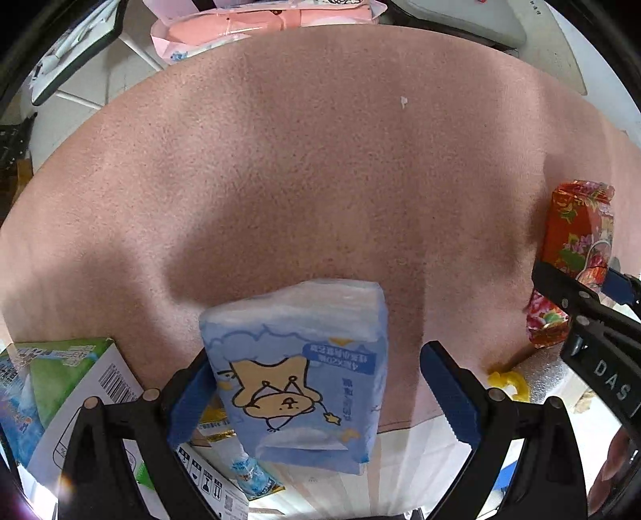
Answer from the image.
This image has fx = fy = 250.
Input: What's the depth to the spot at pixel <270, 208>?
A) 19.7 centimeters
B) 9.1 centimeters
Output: B) 9.1 centimeters
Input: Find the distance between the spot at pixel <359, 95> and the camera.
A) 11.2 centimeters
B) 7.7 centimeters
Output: B) 7.7 centimeters
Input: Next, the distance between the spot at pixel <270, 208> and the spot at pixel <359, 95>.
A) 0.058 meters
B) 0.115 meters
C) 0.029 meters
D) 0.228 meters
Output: A) 0.058 meters
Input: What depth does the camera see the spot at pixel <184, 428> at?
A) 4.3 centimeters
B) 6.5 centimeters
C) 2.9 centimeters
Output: B) 6.5 centimeters
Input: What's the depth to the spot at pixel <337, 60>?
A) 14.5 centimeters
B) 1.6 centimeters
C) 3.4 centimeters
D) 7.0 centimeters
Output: D) 7.0 centimeters
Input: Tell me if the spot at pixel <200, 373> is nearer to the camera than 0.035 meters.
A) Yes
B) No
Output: B) No
